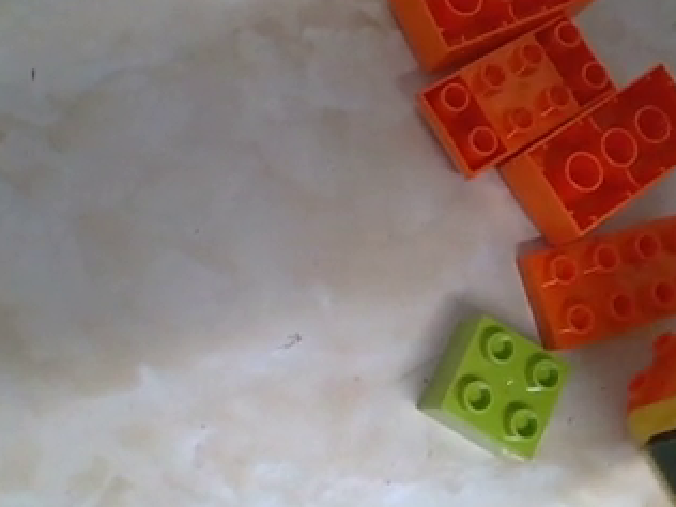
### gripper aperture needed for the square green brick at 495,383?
About 3.5 centimeters across.

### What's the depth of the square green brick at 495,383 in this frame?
Estimated at 24.4 centimeters.

